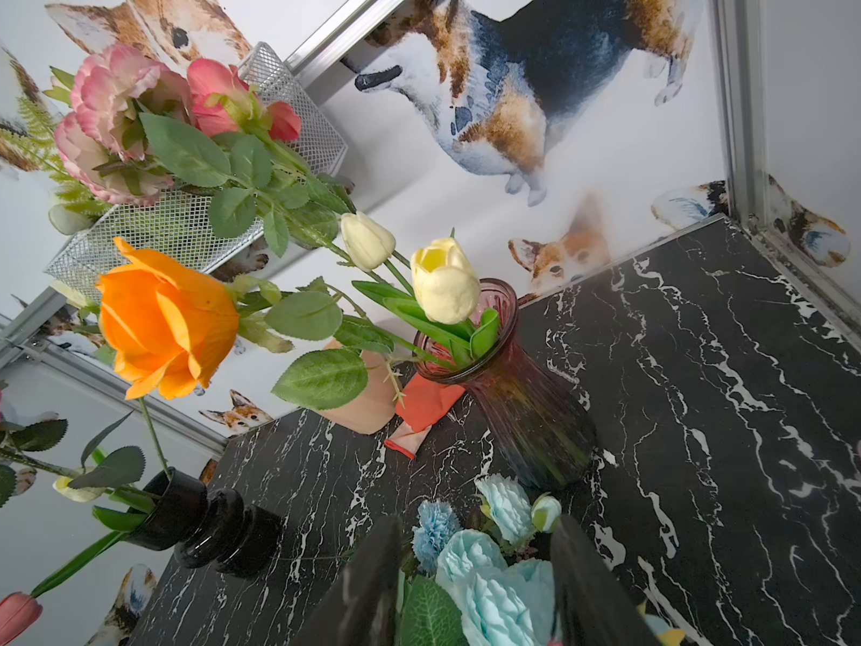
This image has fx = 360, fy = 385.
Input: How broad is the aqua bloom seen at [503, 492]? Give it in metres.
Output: Roughly 0.040 m.
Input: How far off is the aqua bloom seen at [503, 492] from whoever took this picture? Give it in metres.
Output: Roughly 0.357 m.
